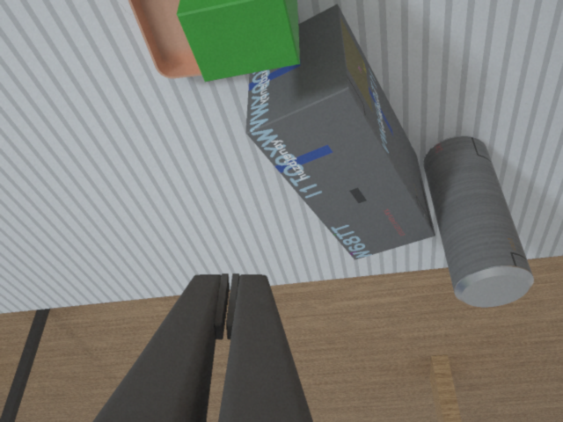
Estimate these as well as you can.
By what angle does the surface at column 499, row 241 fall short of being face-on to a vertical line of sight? around 90°
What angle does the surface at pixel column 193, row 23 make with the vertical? around 90°
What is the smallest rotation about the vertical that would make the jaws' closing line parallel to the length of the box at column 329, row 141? around 60°
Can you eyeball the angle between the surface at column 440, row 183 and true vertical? around 0°
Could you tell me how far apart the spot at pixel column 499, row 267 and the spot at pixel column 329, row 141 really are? around 14 centimeters
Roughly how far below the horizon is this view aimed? around 39°
